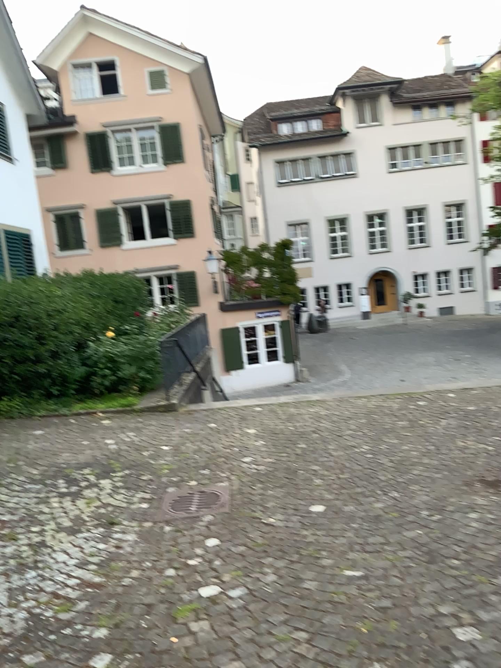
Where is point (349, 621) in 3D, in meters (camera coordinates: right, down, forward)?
(0.47, 1.38, 2.66)

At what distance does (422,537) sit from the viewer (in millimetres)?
3467

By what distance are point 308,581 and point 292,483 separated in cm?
162

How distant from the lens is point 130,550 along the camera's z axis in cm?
370

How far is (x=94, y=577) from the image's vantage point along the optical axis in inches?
133

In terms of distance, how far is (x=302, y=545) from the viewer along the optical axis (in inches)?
139

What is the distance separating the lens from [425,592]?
112 inches

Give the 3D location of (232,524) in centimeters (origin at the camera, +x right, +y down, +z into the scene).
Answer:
(-14, 138, 398)

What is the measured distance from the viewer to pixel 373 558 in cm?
325

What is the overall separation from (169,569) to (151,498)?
4.37 ft

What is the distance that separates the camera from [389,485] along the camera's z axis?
4410 mm

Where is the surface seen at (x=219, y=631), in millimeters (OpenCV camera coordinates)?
(-157, 1450, 2686)

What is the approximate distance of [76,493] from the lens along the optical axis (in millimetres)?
4938

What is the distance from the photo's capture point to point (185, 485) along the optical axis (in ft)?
16.2
